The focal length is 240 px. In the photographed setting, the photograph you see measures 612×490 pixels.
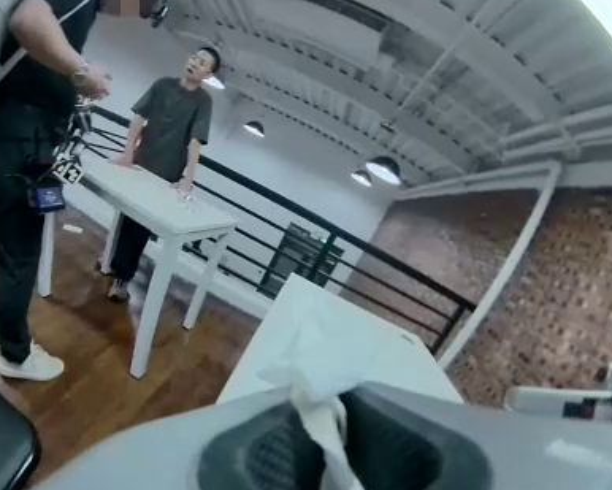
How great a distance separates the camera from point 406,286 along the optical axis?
317.6cm

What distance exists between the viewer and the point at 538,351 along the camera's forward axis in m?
1.100

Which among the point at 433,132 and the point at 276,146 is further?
the point at 276,146

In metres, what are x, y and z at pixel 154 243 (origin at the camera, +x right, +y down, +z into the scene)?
(-1.349, -0.030, 1.955)

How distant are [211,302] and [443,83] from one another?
2.971 m

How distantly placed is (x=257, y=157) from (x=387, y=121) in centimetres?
287.9

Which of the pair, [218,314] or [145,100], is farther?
[218,314]

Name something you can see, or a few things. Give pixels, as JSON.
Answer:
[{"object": "tissue", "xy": [325, 414]}]

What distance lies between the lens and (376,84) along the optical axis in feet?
9.287

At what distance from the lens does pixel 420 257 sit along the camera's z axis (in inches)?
129.33

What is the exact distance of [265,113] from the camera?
485.6cm

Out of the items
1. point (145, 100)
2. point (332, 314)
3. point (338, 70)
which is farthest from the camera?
point (338, 70)

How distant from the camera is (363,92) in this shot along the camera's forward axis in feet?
9.682

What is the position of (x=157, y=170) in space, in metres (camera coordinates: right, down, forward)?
(-0.860, -0.440, 1.259)

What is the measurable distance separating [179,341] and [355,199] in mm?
4434

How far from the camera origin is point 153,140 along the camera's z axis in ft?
3.998

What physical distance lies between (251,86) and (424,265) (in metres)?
4.772

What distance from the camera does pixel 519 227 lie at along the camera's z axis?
177.5 cm
